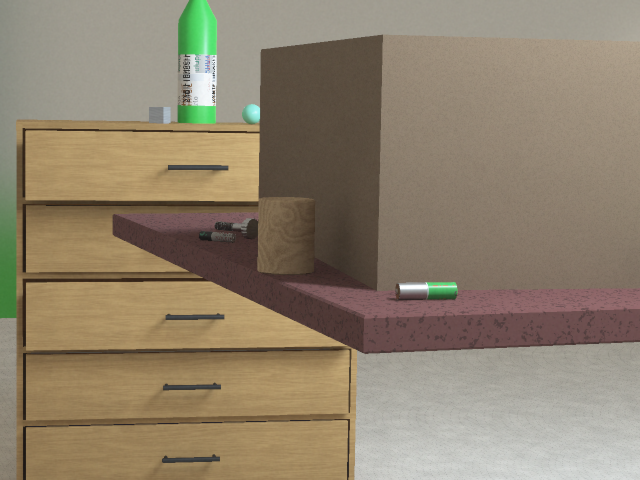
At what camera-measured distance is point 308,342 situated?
3.386 metres

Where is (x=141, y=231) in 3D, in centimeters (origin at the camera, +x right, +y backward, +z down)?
(-22.2, -188.6, -1.1)

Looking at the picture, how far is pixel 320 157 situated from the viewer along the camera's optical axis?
1539mm

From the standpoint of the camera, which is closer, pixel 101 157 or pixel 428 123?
pixel 428 123

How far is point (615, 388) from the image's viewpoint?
15.586ft

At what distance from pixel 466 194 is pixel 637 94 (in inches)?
7.08

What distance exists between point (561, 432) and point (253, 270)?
2.812 m

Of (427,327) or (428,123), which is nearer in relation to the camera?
(427,327)

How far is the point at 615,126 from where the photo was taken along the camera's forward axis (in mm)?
1346

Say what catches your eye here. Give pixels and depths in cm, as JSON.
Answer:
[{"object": "battery", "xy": [426, 291], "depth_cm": 125.7}]

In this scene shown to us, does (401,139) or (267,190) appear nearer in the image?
(401,139)

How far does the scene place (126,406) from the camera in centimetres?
337.1

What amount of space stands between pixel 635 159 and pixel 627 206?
4.2 centimetres

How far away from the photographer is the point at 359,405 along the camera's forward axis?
4422 millimetres

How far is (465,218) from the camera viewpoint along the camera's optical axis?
4.349 ft

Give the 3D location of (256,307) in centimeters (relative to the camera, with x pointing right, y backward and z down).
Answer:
(-14.0, -335.6, 14.9)

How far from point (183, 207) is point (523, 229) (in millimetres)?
2069

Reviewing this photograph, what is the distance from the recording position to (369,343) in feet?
3.845
